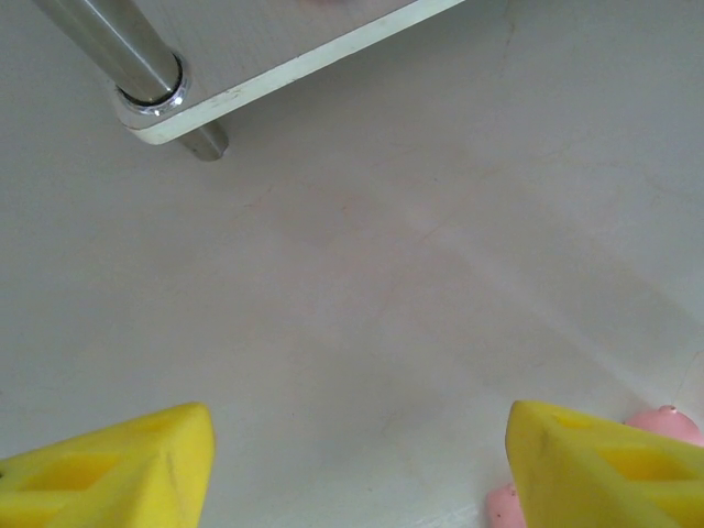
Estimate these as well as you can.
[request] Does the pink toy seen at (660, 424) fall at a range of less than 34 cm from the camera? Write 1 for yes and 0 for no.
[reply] 1
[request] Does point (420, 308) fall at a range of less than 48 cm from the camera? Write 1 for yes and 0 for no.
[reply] 1
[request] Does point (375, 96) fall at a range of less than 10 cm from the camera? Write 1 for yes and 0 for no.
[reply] 0
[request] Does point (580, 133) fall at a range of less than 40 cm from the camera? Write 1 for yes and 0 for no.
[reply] 1
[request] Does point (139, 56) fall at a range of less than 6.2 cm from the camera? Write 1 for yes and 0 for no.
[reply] 0
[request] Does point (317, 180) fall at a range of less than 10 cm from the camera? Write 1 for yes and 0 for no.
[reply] 0
